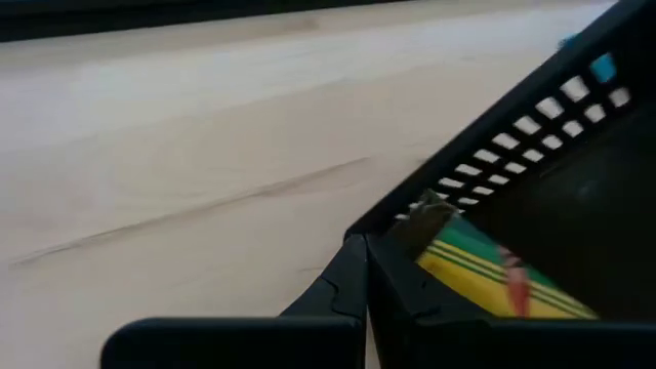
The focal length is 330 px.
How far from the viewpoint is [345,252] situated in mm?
90

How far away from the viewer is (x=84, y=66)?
16.3 cm

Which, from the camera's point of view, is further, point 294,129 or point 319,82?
point 319,82

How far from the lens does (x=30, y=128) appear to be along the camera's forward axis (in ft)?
0.463

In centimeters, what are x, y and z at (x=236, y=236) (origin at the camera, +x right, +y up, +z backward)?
(-3.8, -1.9, -13.4)

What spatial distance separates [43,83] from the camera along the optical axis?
154 millimetres

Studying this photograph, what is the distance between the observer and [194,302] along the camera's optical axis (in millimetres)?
119

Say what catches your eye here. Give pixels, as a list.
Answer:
- yellow crayon box (490, 275)

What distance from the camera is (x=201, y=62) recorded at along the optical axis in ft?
0.586

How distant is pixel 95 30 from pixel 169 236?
4.97 inches

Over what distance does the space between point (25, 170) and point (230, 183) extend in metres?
0.080

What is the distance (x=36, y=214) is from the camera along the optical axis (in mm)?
124

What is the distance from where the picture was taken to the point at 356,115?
180mm

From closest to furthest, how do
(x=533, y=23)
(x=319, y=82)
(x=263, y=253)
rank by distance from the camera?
(x=263, y=253)
(x=319, y=82)
(x=533, y=23)

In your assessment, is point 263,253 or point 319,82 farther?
point 319,82

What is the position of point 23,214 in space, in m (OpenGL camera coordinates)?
(-0.116, -0.010, -0.123)

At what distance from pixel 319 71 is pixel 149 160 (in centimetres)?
10.3
